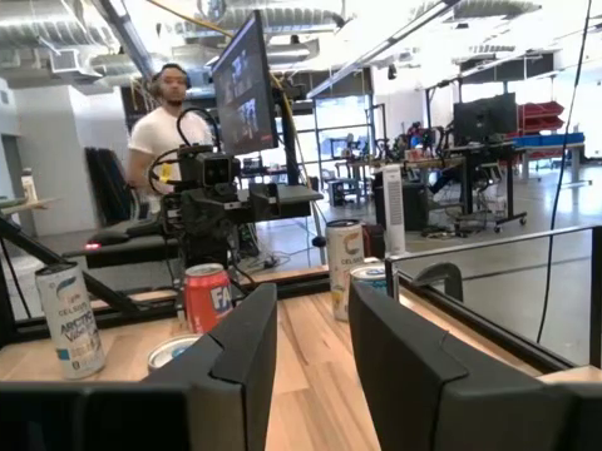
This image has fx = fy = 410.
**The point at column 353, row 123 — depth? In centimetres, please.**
554.5 centimetres.

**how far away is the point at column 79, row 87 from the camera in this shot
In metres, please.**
5.144 metres.

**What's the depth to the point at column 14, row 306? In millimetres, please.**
766 millimetres.

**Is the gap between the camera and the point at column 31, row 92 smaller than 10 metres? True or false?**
True.

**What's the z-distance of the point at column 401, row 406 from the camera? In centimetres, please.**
7.4 centimetres.

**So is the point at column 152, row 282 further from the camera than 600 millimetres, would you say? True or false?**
True.

